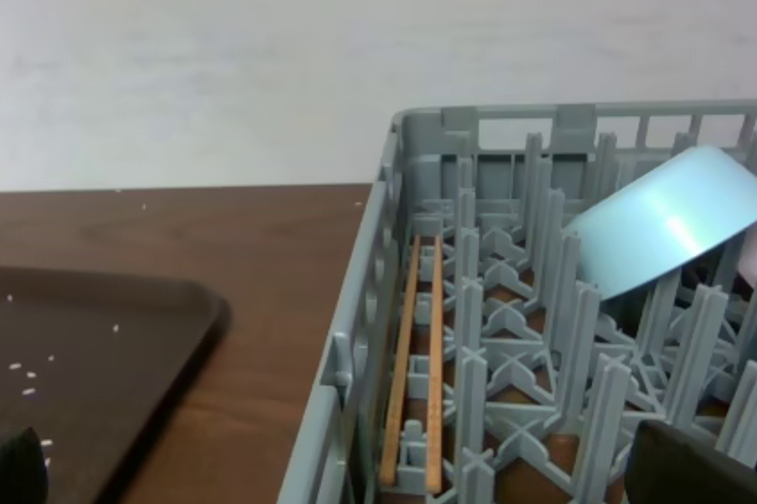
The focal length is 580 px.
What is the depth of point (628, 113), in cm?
47.2
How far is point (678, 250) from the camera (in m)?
0.299
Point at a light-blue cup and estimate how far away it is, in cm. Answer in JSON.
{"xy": [698, 199], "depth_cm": 30.3}
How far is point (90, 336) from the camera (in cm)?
41.7
